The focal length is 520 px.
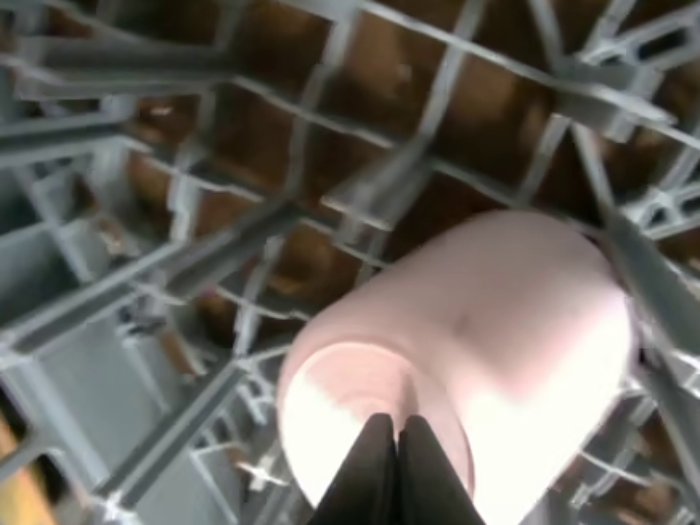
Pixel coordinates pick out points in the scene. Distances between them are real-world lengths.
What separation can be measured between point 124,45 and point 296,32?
61 mm

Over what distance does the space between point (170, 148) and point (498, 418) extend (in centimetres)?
16.2

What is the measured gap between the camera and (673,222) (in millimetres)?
160

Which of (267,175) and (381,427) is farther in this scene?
(267,175)

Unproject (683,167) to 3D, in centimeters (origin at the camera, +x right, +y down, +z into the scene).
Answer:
(10.3, -2.9, 15.2)

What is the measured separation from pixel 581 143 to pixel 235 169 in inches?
5.11

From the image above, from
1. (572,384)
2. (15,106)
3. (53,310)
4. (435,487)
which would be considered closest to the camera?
(435,487)

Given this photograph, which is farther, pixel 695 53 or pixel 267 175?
pixel 267 175

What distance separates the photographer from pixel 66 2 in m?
0.193

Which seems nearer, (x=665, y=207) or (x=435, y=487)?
(x=435, y=487)

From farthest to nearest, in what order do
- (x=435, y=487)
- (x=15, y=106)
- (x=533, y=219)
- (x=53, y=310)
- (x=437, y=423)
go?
1. (x=15, y=106)
2. (x=53, y=310)
3. (x=533, y=219)
4. (x=437, y=423)
5. (x=435, y=487)

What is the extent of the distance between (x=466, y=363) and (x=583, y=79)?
0.320ft

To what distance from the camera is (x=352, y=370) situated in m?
0.108

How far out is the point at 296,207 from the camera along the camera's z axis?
201 mm

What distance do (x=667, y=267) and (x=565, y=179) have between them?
0.164ft

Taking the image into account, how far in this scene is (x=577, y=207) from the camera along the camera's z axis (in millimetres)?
174

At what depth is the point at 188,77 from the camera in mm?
167

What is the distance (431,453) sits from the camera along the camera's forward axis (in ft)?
0.249

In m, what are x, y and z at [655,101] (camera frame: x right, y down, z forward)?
(0.096, -0.050, 0.154)

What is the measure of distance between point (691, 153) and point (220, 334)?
0.194 metres

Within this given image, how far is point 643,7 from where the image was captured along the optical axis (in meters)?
0.147

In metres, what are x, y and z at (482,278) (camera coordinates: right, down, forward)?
(0.033, 0.004, 0.126)

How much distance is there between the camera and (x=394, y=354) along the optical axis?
0.103 m
